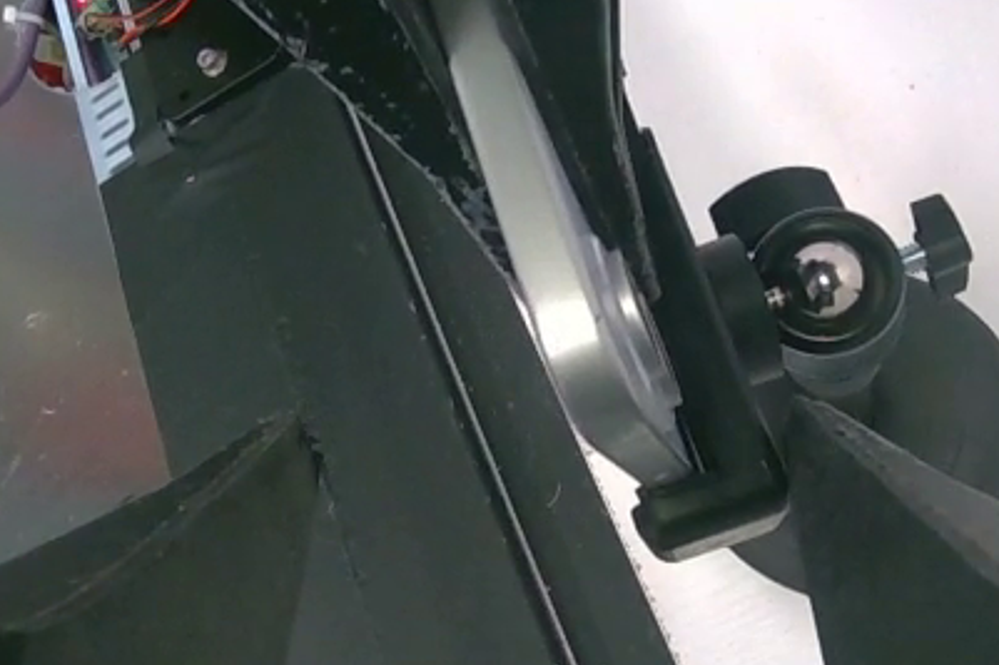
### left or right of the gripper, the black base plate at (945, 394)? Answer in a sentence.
Measured against the claw, the black base plate at (945, 394) lies right.

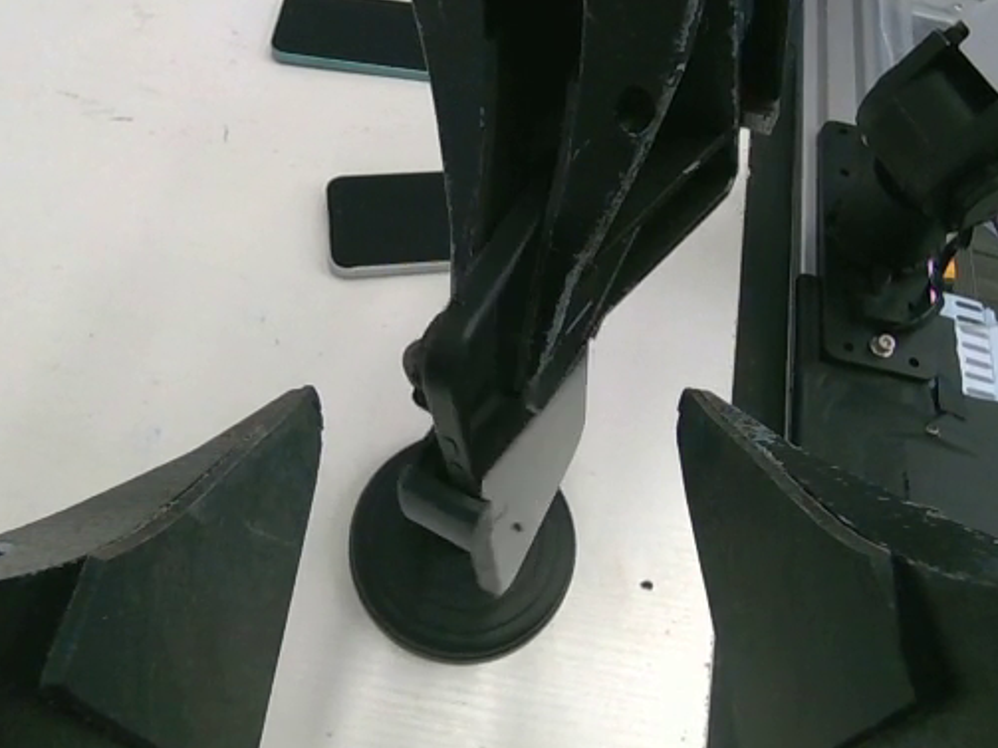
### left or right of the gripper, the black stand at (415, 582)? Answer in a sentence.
Measured against the claw, the black stand at (415, 582) lies left.

